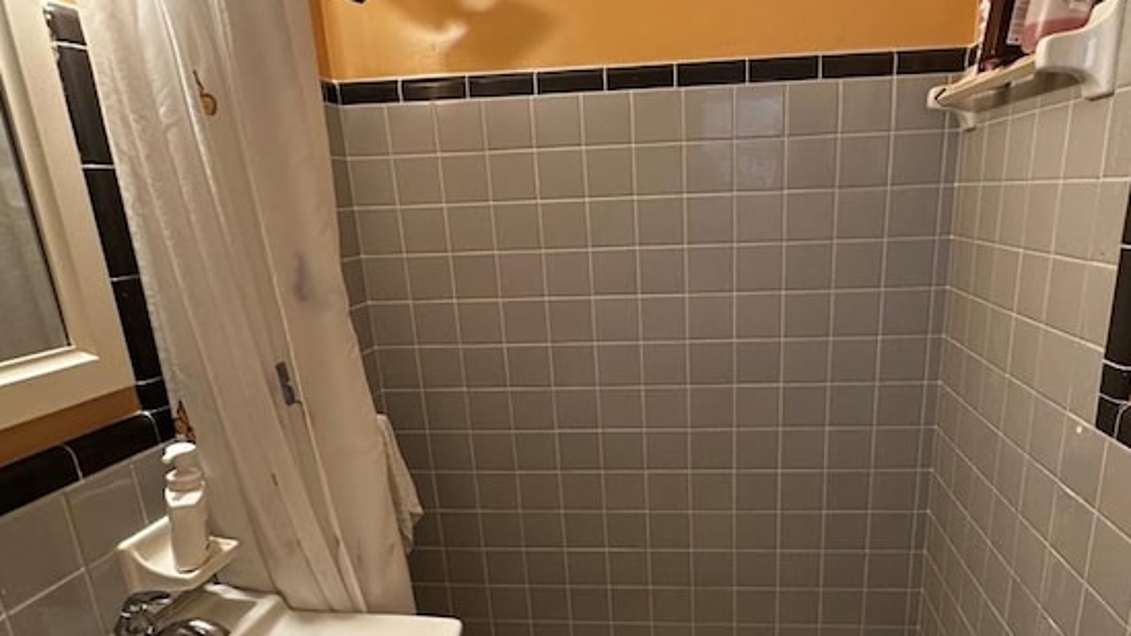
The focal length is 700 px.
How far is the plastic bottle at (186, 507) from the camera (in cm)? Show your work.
Opposite edges: (181, 440), (193, 574)
Physical span ~ 18.2 cm
Span in pixels = sqrt((193 - 181)**2 + (574 - 440)**2) = 135 px
Distance = focal length * physical span / span in pixels = 700 * 18.2 / 135 = 94.4 cm
